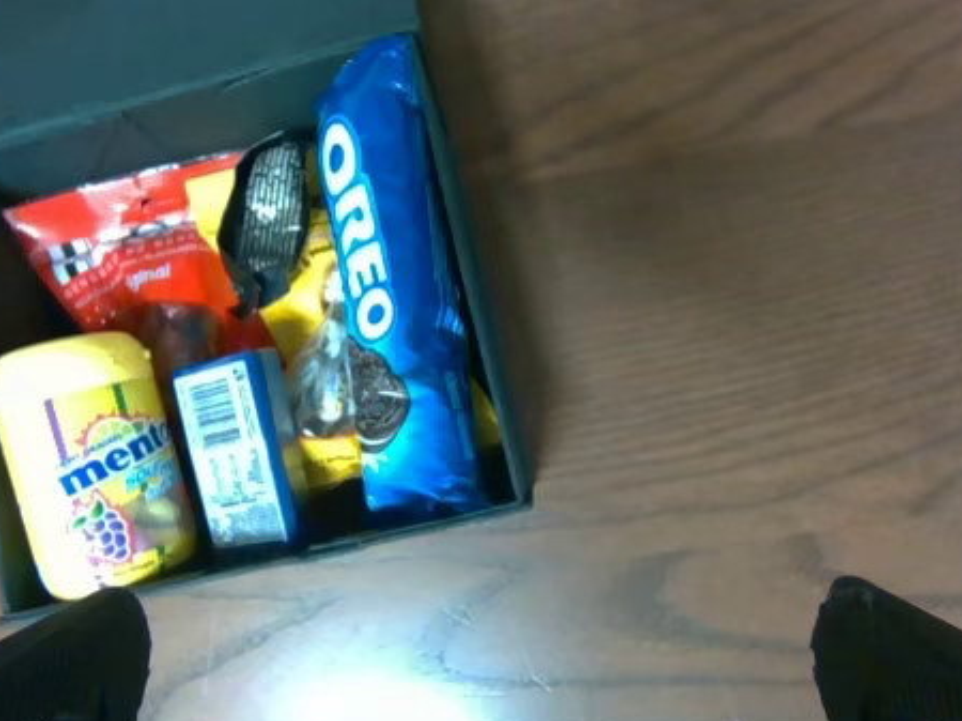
Prompt: find the forward offset of the blue Oreo pack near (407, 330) from the fingertips along the gripper's pointing direction
[centimetres]
Response: approx. 15.2 centimeters

Prompt: Please find the distance between the matte lid near (65, 60) and the gripper's fingertips. [centimetres]
Response: approx. 28.9 centimeters

Prompt: Am I to the right of the blue Oreo pack, meaning I should slide left? (Y/N)
Response: Y

